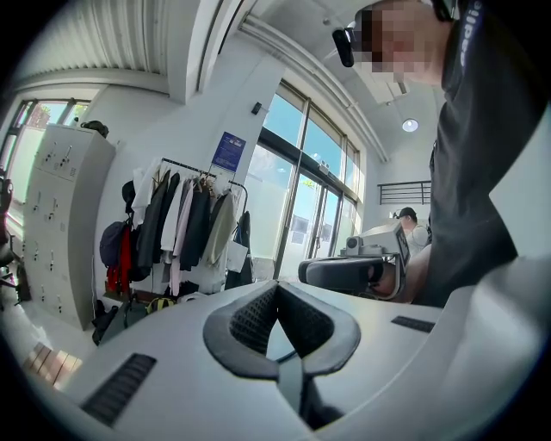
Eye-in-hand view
the spot at pixel 210,149/the spot at pixel 168,186 farther from lens:
the spot at pixel 210,149
the spot at pixel 247,125/the spot at pixel 330,108 farther from lens:
the spot at pixel 330,108
the spot at pixel 246,227/the spot at pixel 318,155 farther from lens:
the spot at pixel 318,155
measured depth of the spot at pixel 163,212:
3 feet
